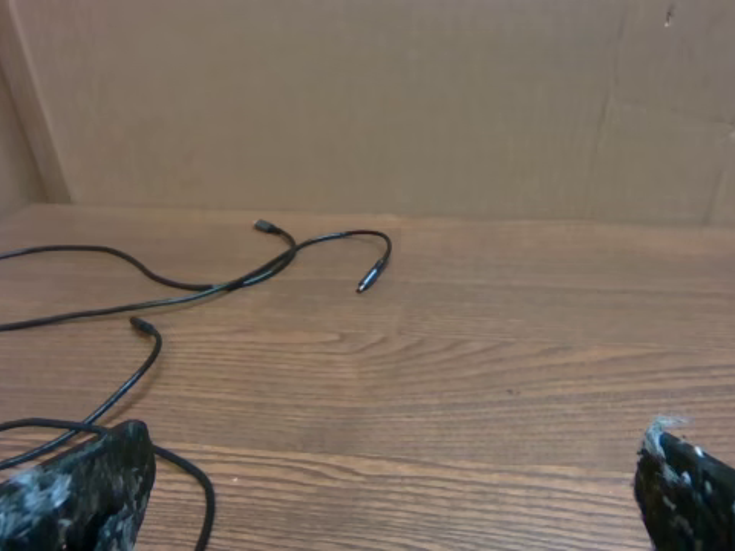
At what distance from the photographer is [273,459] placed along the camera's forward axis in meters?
0.305

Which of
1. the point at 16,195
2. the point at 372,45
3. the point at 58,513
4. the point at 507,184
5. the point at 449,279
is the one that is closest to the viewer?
the point at 58,513

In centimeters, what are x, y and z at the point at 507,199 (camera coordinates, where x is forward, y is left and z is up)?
(59.9, -17.2, 9.3)

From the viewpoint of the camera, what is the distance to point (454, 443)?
1.010 feet

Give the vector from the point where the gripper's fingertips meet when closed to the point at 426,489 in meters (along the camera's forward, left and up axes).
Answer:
(0.186, -0.028, -0.088)

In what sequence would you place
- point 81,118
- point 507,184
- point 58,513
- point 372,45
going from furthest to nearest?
point 81,118, point 507,184, point 372,45, point 58,513

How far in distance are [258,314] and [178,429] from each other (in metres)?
0.133

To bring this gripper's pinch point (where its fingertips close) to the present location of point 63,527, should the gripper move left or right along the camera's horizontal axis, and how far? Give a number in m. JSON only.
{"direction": "left", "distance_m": 0.049}

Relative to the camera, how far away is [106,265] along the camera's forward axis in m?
0.543

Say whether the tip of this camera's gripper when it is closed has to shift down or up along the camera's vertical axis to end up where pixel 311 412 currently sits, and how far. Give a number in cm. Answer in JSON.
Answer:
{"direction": "down", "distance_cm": 5.8}

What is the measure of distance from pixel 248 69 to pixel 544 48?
327mm

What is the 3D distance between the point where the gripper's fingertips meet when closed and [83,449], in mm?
53

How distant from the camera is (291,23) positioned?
0.542 meters

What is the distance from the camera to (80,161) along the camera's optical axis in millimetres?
670

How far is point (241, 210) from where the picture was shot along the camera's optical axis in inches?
25.98

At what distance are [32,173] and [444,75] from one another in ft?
1.839

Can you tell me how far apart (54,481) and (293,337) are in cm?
34.1

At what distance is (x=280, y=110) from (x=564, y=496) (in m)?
0.499

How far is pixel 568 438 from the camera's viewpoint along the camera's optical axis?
30.4 cm

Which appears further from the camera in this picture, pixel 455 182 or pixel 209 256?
pixel 455 182

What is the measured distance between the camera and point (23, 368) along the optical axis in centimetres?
40.0

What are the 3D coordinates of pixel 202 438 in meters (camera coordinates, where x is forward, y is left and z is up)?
(0.324, 0.104, -0.104)

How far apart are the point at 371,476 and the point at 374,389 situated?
73 mm

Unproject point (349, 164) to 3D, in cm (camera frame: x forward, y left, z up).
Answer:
(61.0, 2.0, 13.5)

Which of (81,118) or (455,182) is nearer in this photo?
(455,182)

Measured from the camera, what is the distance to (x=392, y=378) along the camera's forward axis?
36.2 cm
